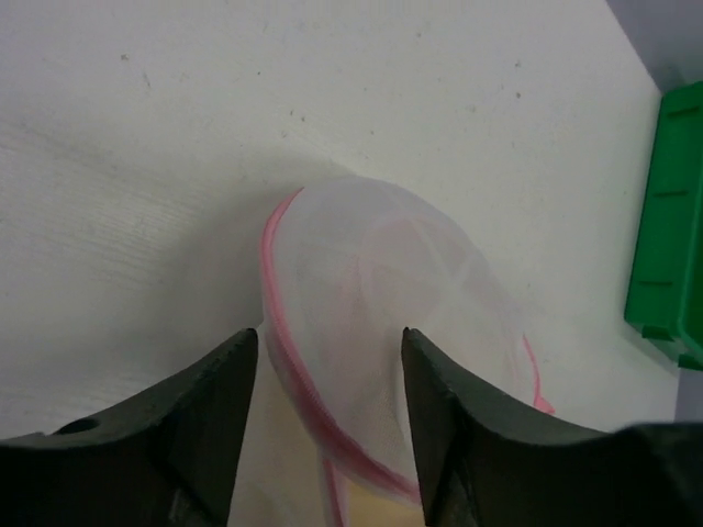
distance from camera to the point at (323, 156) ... 25.9 cm.
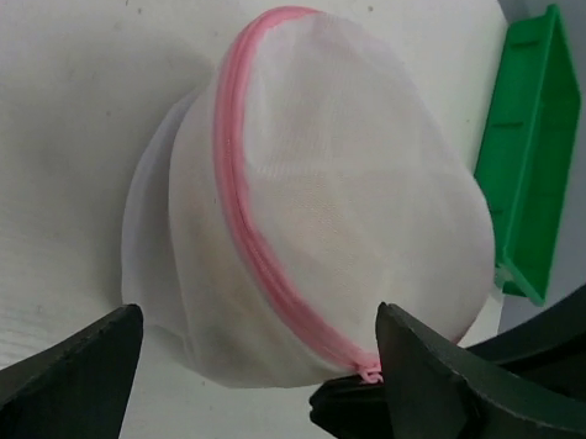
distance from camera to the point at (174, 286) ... 26.9 cm.
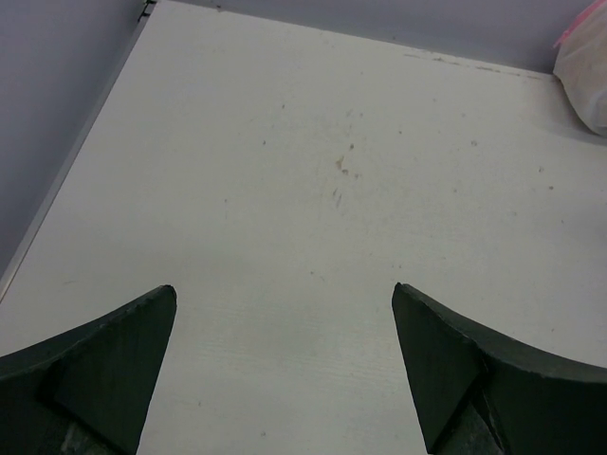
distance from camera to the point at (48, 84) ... 40.8 cm.
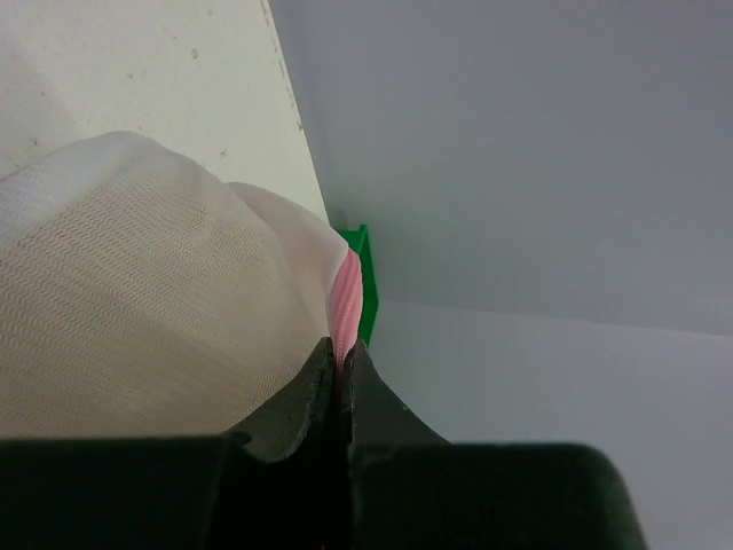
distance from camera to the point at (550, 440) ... 80.5 cm.
